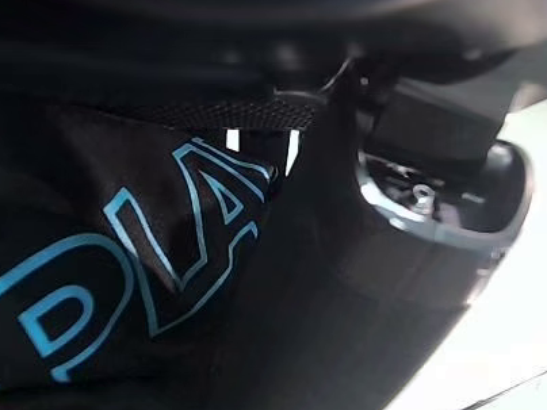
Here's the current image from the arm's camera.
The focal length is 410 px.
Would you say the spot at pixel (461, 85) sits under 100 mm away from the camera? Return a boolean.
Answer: true
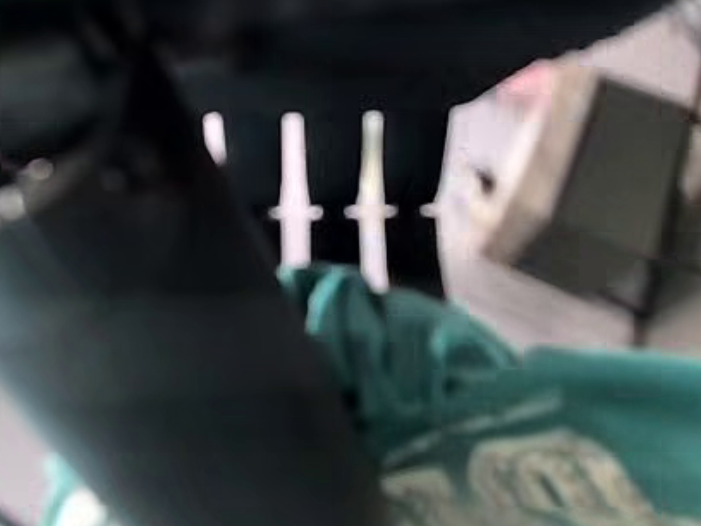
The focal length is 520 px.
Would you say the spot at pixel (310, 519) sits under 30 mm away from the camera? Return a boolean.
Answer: false
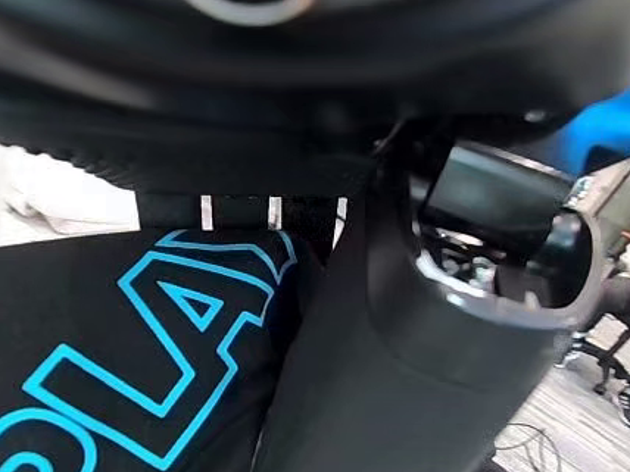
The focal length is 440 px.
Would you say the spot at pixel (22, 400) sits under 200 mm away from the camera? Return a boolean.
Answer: true
